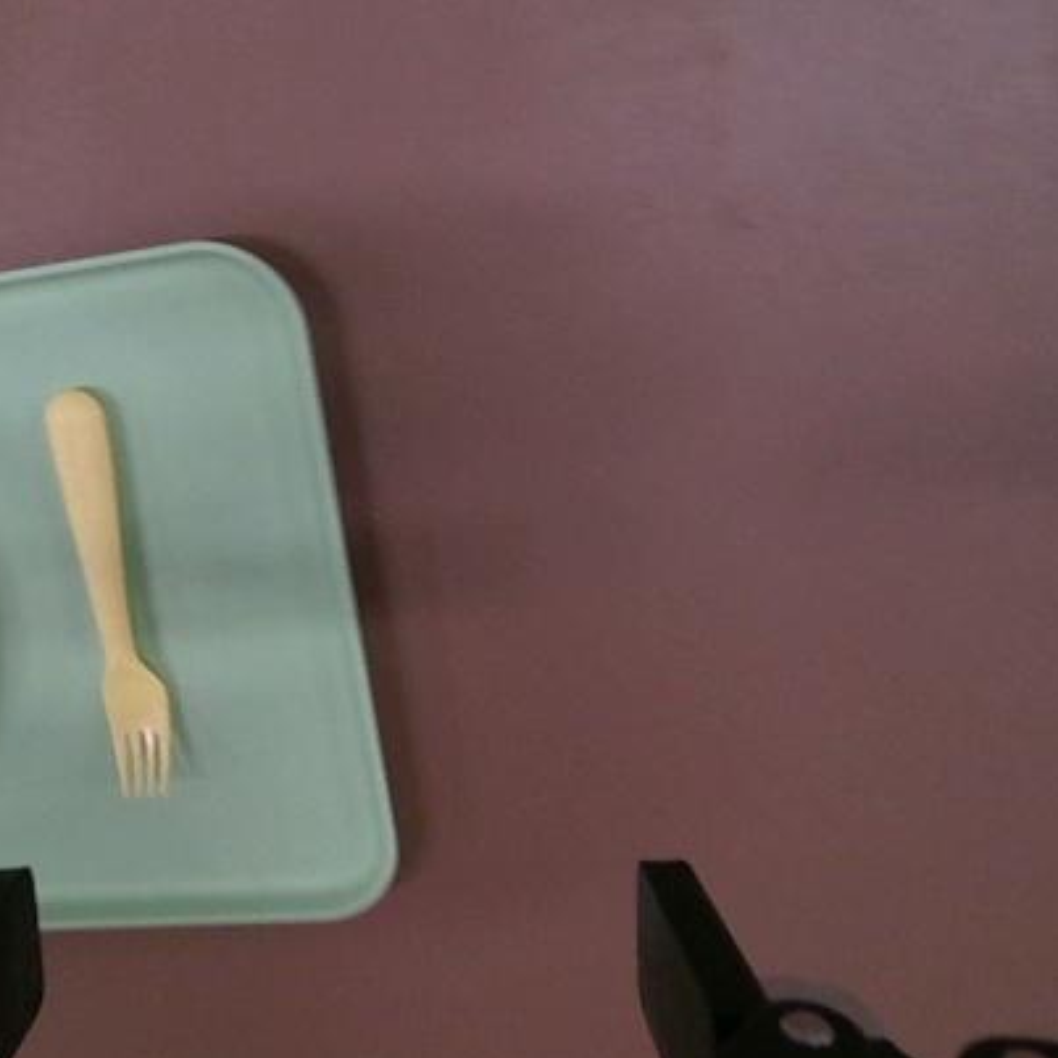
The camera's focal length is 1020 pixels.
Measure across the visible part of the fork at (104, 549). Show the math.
Real size ≈ 16.5 cm
Edge pixels: (71, 389), (156, 796)
Apparent size = √((156 - 71)² + (796 - 389)²) = 416 px
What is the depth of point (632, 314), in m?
0.331
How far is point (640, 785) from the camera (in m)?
0.382
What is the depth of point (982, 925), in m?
0.381
